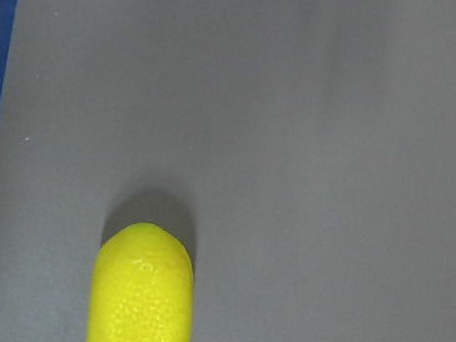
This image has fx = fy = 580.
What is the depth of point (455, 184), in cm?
32.7
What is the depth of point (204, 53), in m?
0.315
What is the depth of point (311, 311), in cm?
32.1
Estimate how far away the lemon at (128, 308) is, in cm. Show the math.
True span ≈ 5.0 cm
Opposite edges: (89, 306), (191, 313)
Span in pixels = √((191 − 89)² + (313 − 306)²) = 102 px
Depth = focal length × true span / span in pixels = 580 × 5.0 / 102 = 28.4 cm
